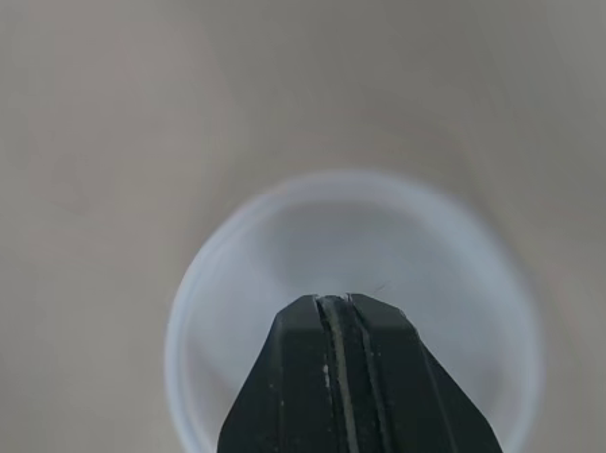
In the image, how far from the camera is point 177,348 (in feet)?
0.363

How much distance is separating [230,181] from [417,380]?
65 mm

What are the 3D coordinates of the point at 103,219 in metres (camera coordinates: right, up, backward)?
(-0.044, 0.002, -0.116)

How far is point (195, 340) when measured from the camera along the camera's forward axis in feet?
0.363

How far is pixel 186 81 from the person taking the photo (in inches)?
4.65

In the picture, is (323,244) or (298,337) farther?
(323,244)

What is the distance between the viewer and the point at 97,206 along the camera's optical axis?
0.381ft

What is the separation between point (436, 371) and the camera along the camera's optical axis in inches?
2.72

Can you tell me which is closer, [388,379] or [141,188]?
[388,379]

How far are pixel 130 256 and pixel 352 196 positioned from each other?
5.0 centimetres

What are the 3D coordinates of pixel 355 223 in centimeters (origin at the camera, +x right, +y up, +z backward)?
(1.1, 0.1, -11.1)

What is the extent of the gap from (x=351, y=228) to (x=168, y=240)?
3.9cm

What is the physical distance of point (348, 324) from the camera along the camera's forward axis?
3.04 inches

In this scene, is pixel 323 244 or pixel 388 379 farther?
pixel 323 244

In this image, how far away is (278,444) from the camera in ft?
0.192

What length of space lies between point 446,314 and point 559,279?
0.026 m

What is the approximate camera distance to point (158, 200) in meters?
0.116

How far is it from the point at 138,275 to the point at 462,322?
0.069 meters

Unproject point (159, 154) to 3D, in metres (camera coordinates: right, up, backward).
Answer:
(-0.031, 0.016, -0.117)

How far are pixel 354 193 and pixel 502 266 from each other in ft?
0.114

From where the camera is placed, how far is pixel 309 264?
0.110 metres
